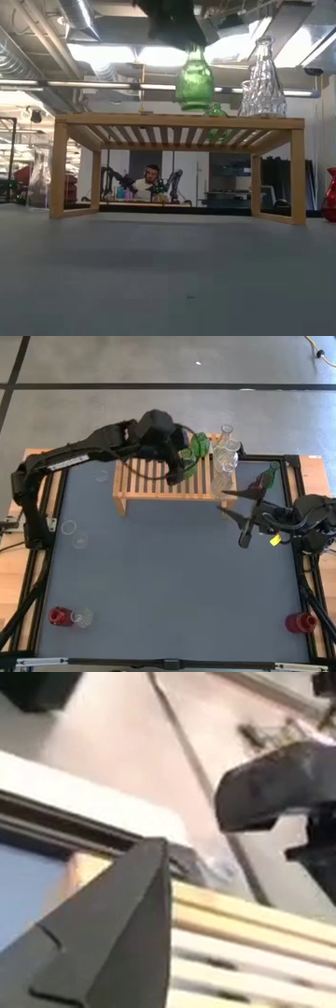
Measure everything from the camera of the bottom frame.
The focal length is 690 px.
Less than 210 cm from the camera: is that where the surface at [142, 791] is? Nope.
Distance between the surface at [132, 755] and the surface at [163, 679] please
Measure in cm. 123
Between the surface at [201, 748] and the surface at [142, 791], how far is it (cm)? 79
So how far away from us is the surface at [163, 679] in this picture (cm)? 407
For this image, determine the depth of the surface at [201, 748]. Measure in cm. 349
Where along the depth axis is the surface at [129, 996], counting from the camera (cm)? 8
Distance of the surface at [22, 679] from the lens (cm)? 278
